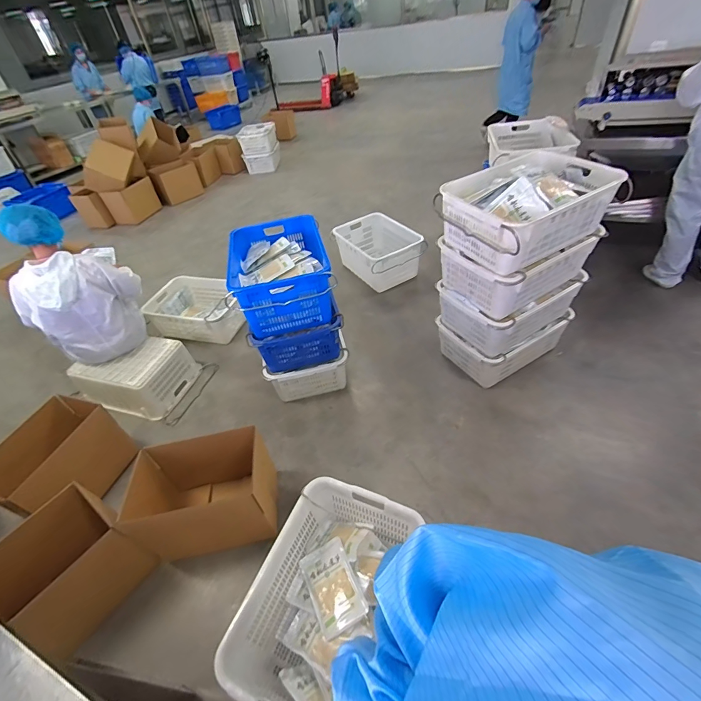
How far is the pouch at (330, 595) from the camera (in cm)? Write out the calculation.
Endpoints: (315, 550), (350, 629)
Actual size ≈ 28.8 cm
Apparent size = √((350 − 315)² + (629 − 550)²) = 86 px
Focal length ≈ 360 px
Distance = focal length × actual size ÷ apparent size = 360 × 28.8 ÷ 86 = 120.6 cm
